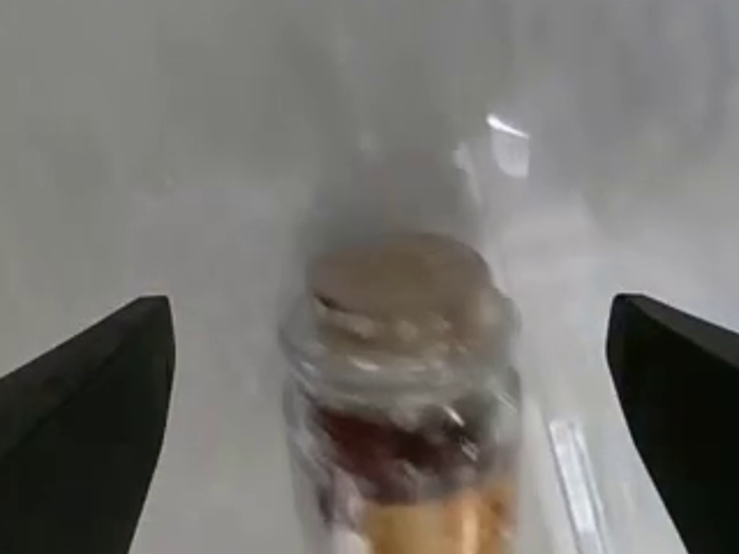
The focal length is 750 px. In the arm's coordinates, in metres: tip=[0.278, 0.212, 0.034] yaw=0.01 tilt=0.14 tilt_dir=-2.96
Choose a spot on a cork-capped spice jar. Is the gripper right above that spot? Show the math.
Cork-capped spice jar: pixel (402, 379)
Going straight down, the gripper lands at: (414, 204)
Gap right in the image ≈ 0.000 m
Gap up in the image ≈ -0.019 m
Image right, in the arm's axes = (cos(yaw), sin(yaw)) = (cos(0.01), sin(0.01)) = (1.000, 0.010)
Image up, in the arm's axes = (-sin(yaw), cos(yaw)) = (-0.010, 1.000)
Move = gap right * image right + gap up * image up = 0.000 * (1.000, 0.010) + (-0.019) * (-0.010, 1.000) = (0.000, -0.019) m
New position = tip + move = (0.278, 0.212) + (0.000, -0.019) = (0.278, 0.193) m
Length of the move = sqrt(0.000^2 + (-0.019)^2) = 0.019 m
Lined up (within 0.02 m)? 0.019 < 0.02, so yes
